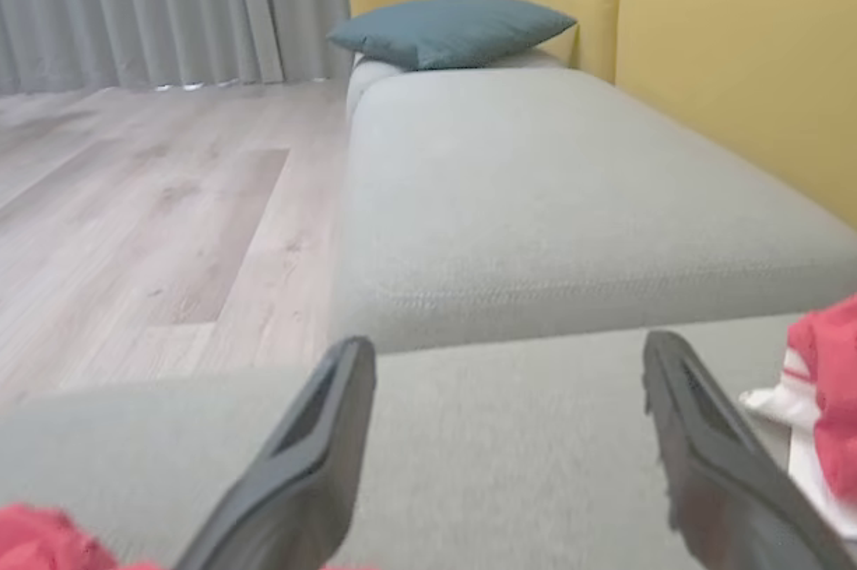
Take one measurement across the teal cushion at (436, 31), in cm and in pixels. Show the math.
True size: about 64.6 cm
Edge pixels: (329, 37), (576, 25)
Size in pixels = sqrt((576 - 329)^2 + (37 - 25)^2) = 247 px
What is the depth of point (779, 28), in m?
0.93
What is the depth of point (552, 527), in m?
0.30
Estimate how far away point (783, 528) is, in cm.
6.9
